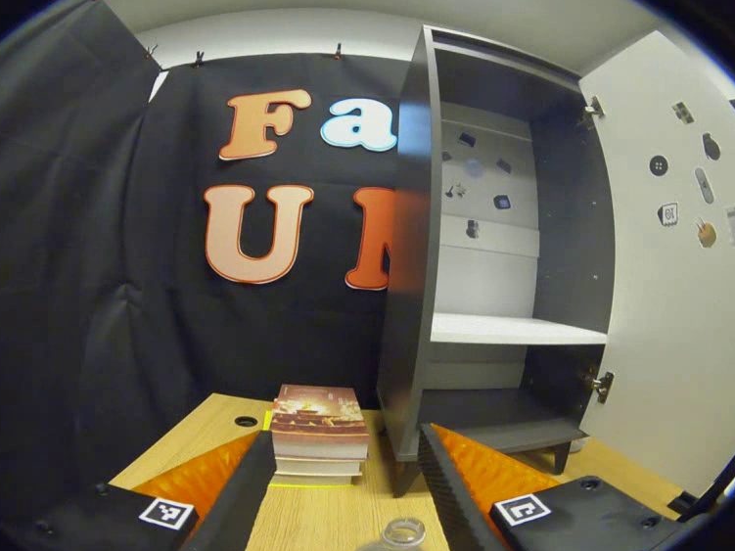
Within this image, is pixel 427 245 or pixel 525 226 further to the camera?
pixel 525 226

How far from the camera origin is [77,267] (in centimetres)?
22.1

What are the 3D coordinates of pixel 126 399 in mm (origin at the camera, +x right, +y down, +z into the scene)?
(-279, 162, 257)

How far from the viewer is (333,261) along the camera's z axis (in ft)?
0.946

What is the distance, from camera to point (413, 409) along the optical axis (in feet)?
0.435

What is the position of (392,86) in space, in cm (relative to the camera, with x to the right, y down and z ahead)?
(3.6, -26.2, 31.7)

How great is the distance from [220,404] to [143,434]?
0.160 metres

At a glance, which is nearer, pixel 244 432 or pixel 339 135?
pixel 244 432

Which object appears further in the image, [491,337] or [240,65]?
[240,65]

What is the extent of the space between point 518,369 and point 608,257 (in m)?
0.133

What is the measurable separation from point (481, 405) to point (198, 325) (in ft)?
0.922

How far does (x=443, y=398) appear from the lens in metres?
0.213

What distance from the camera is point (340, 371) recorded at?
0.963 feet

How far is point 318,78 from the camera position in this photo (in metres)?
0.313

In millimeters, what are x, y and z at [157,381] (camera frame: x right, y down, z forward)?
(-247, 140, 288)

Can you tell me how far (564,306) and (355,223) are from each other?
198 millimetres

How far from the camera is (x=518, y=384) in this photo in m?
0.234

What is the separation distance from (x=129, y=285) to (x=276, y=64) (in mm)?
368

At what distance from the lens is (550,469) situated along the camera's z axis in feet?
0.527

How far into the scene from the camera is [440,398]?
0.698ft

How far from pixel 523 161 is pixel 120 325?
0.453 metres

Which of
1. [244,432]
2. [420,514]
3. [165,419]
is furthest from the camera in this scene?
[165,419]

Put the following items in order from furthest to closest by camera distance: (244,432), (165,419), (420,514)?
1. (165,419)
2. (244,432)
3. (420,514)
